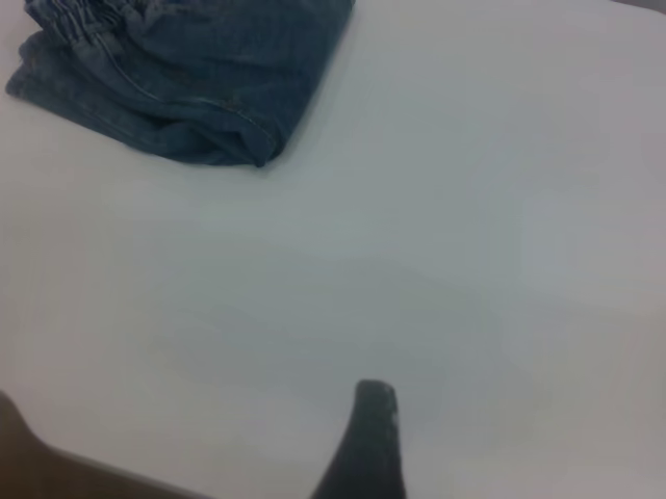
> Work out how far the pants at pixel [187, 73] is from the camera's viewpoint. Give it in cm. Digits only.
54.9
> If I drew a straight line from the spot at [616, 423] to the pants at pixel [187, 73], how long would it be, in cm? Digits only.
43.2
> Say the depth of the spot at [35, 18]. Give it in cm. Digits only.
54.2
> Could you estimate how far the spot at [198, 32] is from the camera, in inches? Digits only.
22.5
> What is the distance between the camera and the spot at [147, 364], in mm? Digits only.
440
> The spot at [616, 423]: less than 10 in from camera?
No
